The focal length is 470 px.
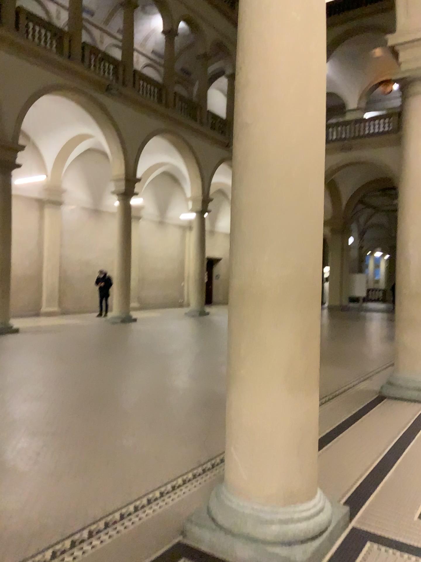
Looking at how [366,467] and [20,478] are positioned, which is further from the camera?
[366,467]

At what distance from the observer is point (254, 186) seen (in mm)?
2531

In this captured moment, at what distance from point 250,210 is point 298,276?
44 centimetres

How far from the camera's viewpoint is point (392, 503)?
3.06 metres

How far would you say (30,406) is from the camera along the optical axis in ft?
15.8

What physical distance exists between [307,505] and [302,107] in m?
2.13

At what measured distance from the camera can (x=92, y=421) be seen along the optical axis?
4.46 meters

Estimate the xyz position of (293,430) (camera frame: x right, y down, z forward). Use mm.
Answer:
(450, 830, 2500)

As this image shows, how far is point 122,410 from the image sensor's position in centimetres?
480

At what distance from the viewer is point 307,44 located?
2.50 m

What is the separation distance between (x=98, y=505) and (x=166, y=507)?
428 millimetres

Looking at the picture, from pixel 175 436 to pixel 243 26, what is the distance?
10.7ft

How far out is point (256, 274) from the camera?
2.50 metres

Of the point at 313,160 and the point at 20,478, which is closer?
the point at 313,160

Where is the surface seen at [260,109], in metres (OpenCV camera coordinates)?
(0.28, -0.89, 2.53)

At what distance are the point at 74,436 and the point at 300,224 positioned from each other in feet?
9.29

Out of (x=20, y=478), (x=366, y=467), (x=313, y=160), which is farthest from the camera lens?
(x=366, y=467)

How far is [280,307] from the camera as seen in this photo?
2482 millimetres

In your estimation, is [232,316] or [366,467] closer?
[232,316]

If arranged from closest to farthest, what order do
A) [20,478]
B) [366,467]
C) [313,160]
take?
1. [313,160]
2. [20,478]
3. [366,467]

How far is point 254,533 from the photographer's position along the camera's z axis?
2426mm

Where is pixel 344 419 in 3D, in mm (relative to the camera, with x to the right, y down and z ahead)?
(1390, 1489, 4824)

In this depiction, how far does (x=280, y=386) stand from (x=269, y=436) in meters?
0.28
